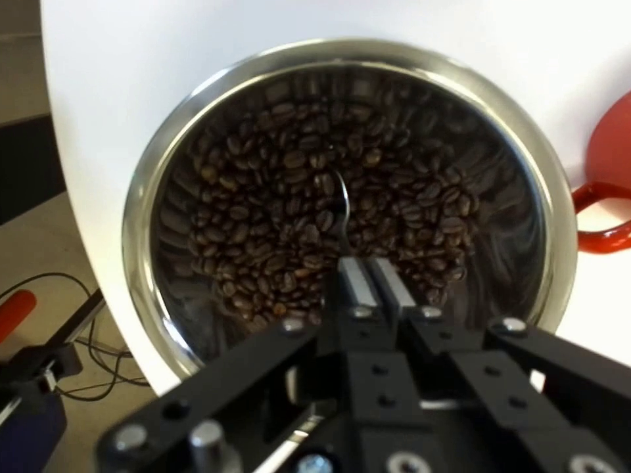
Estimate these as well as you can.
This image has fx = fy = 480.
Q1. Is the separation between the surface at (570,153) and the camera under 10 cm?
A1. No

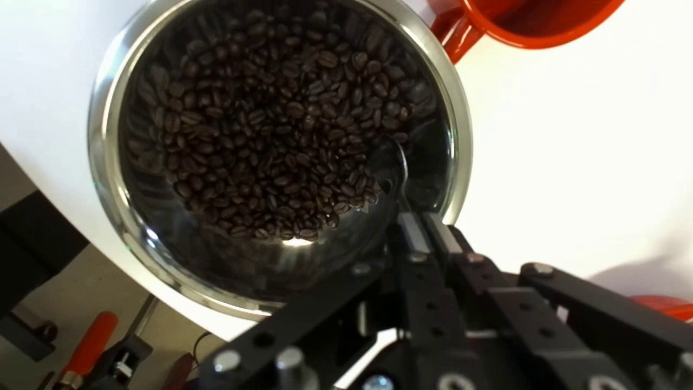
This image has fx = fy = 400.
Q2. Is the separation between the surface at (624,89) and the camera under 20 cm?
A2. No

